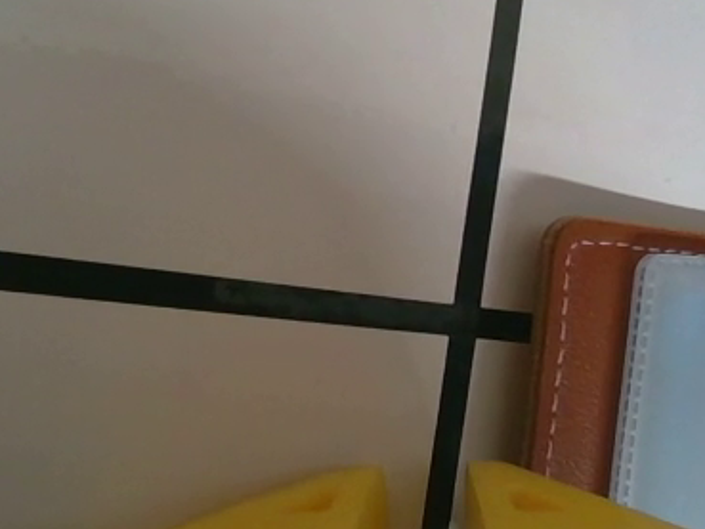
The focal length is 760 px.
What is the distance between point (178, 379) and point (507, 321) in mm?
41

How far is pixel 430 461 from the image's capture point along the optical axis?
9.6 centimetres

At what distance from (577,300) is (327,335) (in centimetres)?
3.1

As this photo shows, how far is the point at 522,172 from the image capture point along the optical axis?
9.7 cm

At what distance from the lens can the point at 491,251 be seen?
0.097m

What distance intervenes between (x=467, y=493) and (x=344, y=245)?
35 mm

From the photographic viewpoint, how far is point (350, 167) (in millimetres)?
90

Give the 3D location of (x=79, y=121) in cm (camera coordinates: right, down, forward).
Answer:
(-2.8, -1.5, 8.0)

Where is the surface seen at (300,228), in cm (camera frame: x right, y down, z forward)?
(-0.6, -0.4, 8.8)

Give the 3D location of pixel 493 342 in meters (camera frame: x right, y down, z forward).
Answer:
(0.018, 0.010, 0.098)

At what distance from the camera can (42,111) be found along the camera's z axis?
0.079 m

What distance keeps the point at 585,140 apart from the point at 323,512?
2.30 inches

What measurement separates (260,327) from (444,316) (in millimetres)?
23

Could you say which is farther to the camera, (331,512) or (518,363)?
(518,363)

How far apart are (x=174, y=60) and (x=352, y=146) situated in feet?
0.073

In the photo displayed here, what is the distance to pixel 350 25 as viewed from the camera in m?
0.088

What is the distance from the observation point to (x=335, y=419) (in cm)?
9.2

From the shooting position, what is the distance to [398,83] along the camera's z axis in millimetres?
91

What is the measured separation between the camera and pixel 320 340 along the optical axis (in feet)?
0.296
